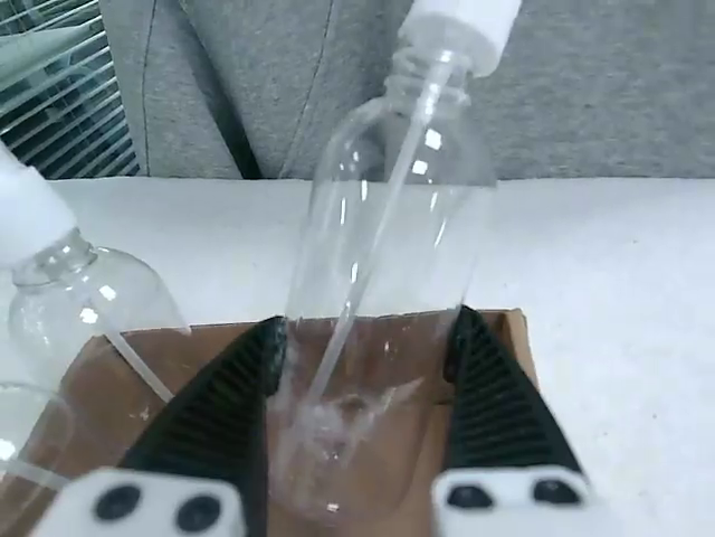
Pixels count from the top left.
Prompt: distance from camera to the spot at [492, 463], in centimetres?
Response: Approx. 8.5 cm

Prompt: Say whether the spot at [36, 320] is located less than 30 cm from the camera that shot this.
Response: Yep

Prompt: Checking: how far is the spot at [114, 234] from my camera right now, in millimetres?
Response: Approx. 385 mm

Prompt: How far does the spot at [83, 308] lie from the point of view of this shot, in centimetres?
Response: Approx. 13.9 cm

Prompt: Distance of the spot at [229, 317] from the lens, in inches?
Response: Approx. 11.2 in

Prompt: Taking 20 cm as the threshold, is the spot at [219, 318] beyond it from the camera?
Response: Yep

